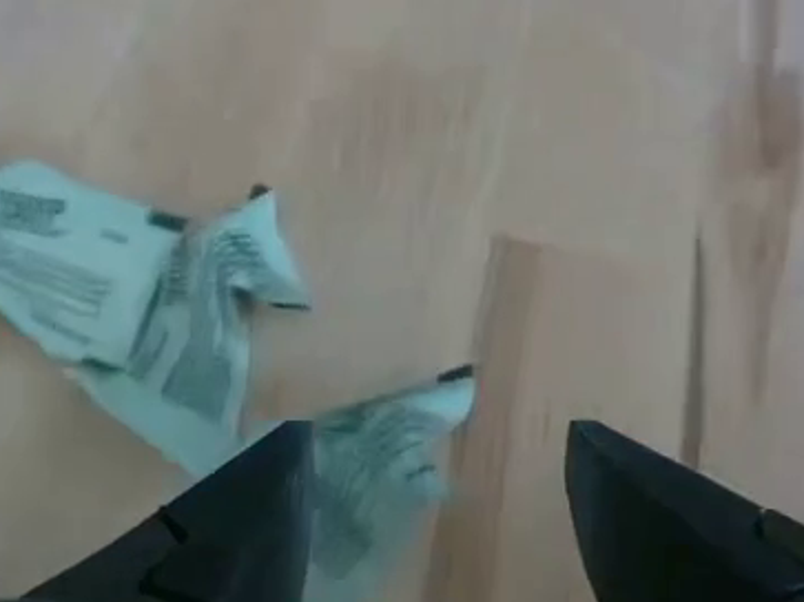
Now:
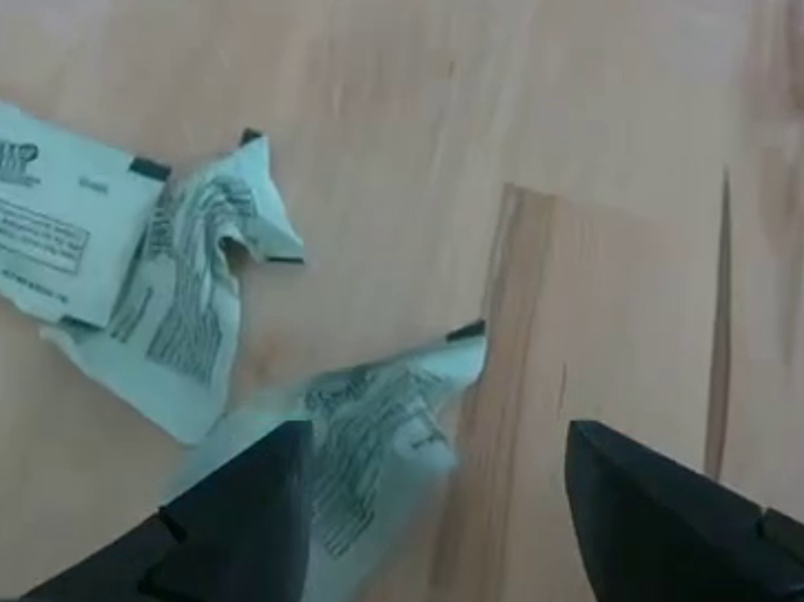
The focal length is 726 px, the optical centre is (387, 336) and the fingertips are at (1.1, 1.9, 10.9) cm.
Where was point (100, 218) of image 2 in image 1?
[120, 266]
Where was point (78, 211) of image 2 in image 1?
[100, 260]
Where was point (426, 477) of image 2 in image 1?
[419, 505]
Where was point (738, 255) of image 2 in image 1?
[710, 300]
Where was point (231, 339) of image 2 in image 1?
[240, 379]
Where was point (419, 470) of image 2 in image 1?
[413, 499]
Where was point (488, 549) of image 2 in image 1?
[476, 574]
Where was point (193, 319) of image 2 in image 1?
[206, 361]
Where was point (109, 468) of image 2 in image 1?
[126, 500]
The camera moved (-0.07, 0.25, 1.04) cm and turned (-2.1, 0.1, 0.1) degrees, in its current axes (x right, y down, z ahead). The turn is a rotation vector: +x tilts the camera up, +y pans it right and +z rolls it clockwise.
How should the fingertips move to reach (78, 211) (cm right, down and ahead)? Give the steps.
In image 1: (100, 260)
Lens distortion: small
Without the rotation = (100, 260) rotated by (2.1, -0.1, -0.1) degrees = (97, 233)
Shift in y = 233 - 211 = 22 px
Pixels from centre = 233 - 336 = -103 px
Depth = (focal length * move down - pixels from centre * move ahead) / shift = (726 * 0.25 - (-103) * 1.04) / 22 = (181.5 - (-107.12)) / 22 = 288.62 / 22 = 13.1 cm
Right of the camera = (x - centre x) * depth / focal length = (78 - 387) * 13.1 / 726 = -5.6 cm
Down from the camera = (y - centre y) * depth / focal length = (211 - 336) * 13.1 / 726 = -2.3 cm
From the fingertips = (right, down, depth) - fingertips = (-5.6, -2.3, 13.1) - (1.1, 1.9, 10.9) = (-6.7, -4.2, 2.2) cm
Between the fingers? no
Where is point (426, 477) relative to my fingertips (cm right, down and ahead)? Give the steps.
In image 1: (419, 505)
Lens distortion: small
Without the rotation = (419, 505) rotated by (2.1, -0.1, -0.1) degrees = (418, 477)
Shift in x = 418 - 426 = -8 px, too small to triangulate
Estimated depth ~ 11.5 cm
Right of the camera = (x - centre x) * depth / focal length = (426 - 387) * 11.5 / 726 = 0.6 cm
Down from the camera = (y - centre y) * depth / focal length = (477 - 336) * 11.5 / 726 = 2.2 cm
From the fingertips = (right, down, depth) - fingertips = (0.6, 2.2, 11.5) - (1.1, 1.9, 10.9) = (-0.5, 0.3, 0.6) cm
Between the fingers? yes
